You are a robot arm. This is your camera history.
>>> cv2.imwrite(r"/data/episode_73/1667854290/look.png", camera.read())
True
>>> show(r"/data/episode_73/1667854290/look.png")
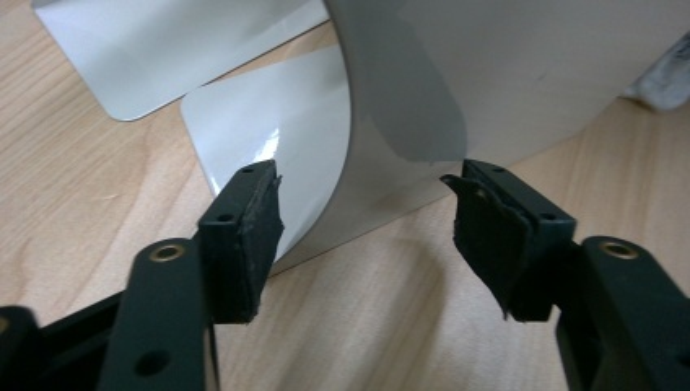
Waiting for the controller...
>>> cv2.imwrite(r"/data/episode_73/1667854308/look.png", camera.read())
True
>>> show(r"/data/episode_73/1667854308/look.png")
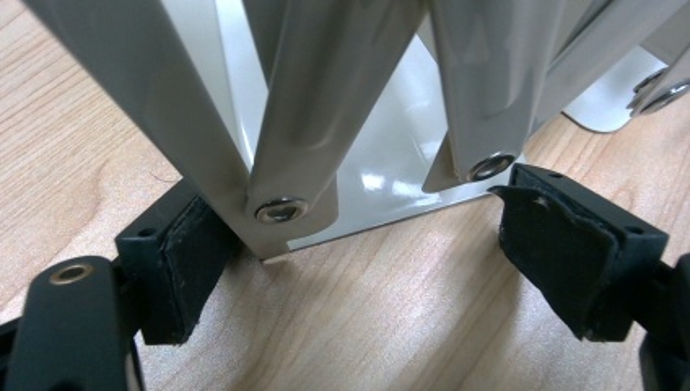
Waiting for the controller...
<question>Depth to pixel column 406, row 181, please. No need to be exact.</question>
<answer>11 cm</answer>
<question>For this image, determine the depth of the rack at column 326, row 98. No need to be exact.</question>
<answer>4 cm</answer>
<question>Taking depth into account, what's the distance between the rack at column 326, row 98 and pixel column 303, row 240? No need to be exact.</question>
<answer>6 cm</answer>
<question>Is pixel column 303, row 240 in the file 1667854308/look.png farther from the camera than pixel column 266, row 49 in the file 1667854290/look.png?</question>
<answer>no</answer>
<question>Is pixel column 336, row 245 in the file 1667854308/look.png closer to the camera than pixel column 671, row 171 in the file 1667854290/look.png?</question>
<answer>yes</answer>
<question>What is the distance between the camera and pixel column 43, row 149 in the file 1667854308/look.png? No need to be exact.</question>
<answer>11 cm</answer>
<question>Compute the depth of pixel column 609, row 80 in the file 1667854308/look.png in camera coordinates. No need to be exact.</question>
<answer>12 cm</answer>
